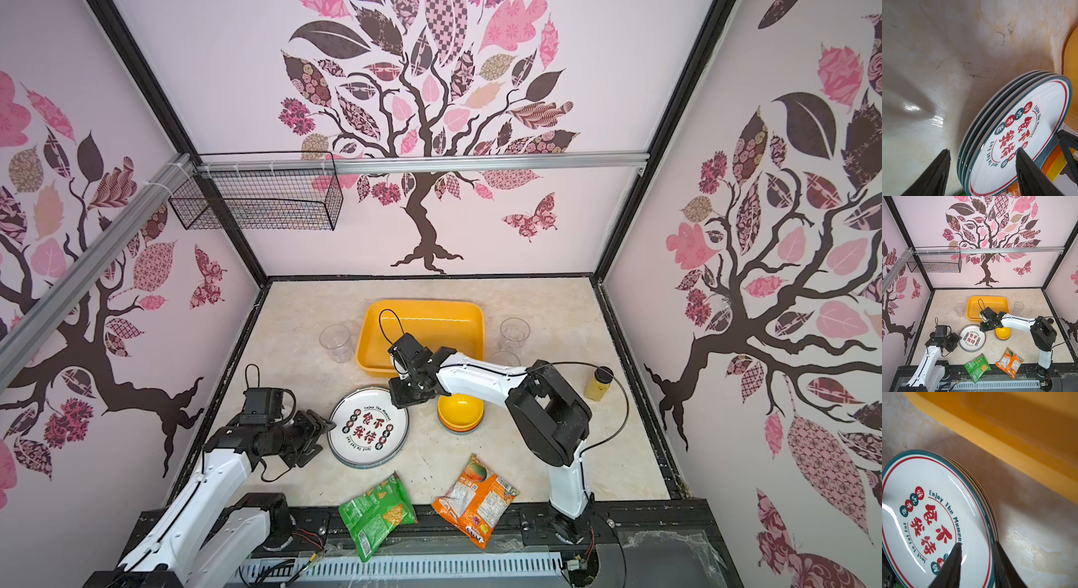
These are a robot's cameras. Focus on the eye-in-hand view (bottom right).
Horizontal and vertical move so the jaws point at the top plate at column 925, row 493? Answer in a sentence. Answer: Move 2.6 inches left and 0.5 inches up.
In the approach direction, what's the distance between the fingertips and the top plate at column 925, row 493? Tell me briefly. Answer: Around 2.6 inches forward.
